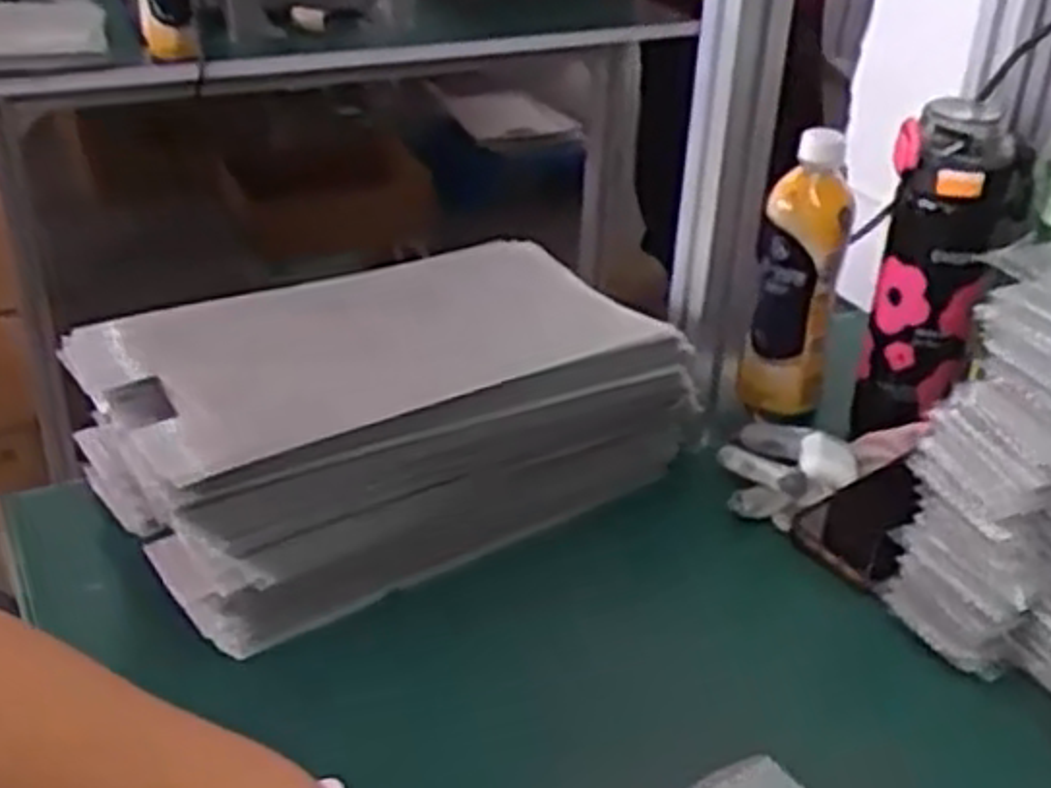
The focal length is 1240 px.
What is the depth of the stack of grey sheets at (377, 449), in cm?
80.9
